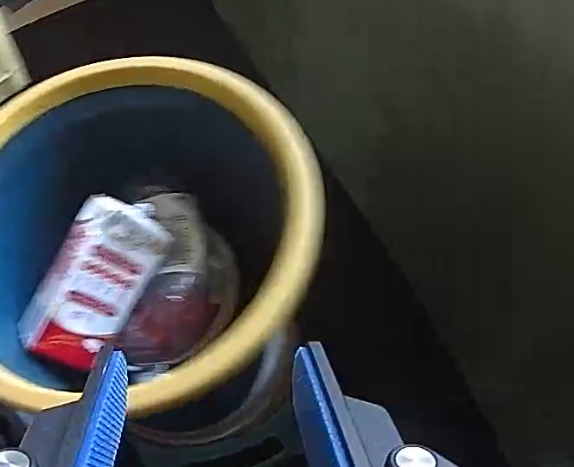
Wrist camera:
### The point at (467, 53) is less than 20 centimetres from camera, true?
no

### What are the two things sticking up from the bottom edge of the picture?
The gripper's fingers

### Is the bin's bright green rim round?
The rim is round, but it is yellow, not green.

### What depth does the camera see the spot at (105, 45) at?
125.7 centimetres

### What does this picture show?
A gripper's two fingers are at the edge of a round, dark bin with a yellow rim, which holds a red and white package and some other items.

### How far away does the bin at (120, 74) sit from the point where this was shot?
31.8 centimetres

